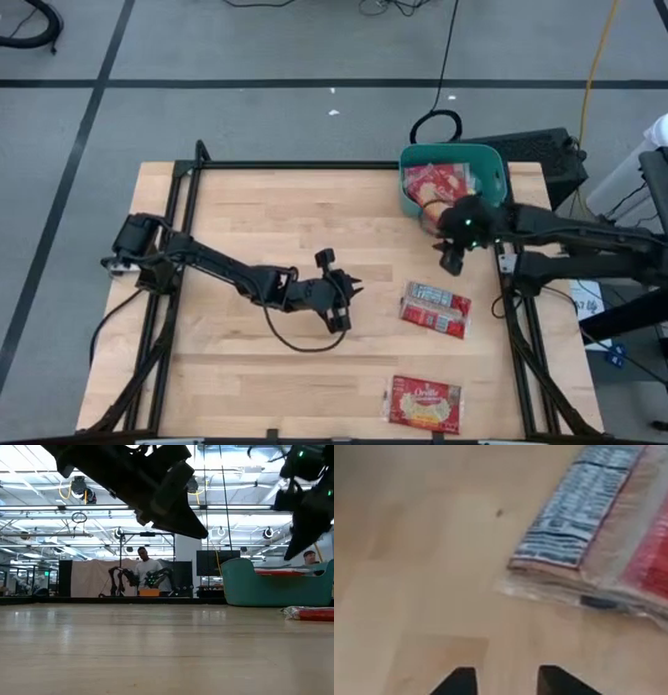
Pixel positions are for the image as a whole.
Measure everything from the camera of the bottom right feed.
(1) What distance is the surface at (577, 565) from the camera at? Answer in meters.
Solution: Roughly 0.268m.
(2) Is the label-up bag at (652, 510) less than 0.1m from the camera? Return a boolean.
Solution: false
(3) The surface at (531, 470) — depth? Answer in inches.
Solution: That's 13.5in.
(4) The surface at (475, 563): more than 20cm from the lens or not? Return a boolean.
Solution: true
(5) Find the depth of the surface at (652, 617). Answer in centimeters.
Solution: Somewhere near 25.1cm.
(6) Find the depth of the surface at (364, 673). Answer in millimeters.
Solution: It's roughly 257mm from the lens.
